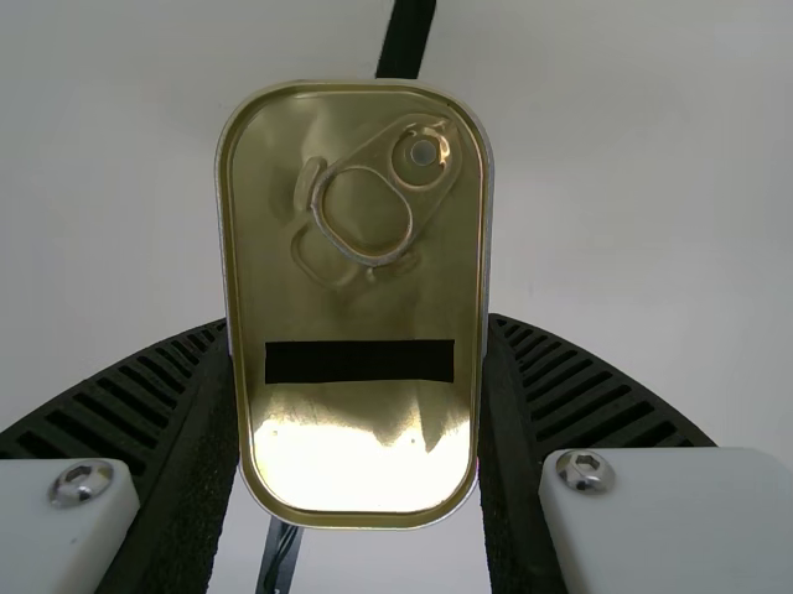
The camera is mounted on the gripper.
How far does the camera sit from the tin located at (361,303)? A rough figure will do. Close to 0.10 meters.
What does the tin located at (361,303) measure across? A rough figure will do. Looks like 0.05 meters.
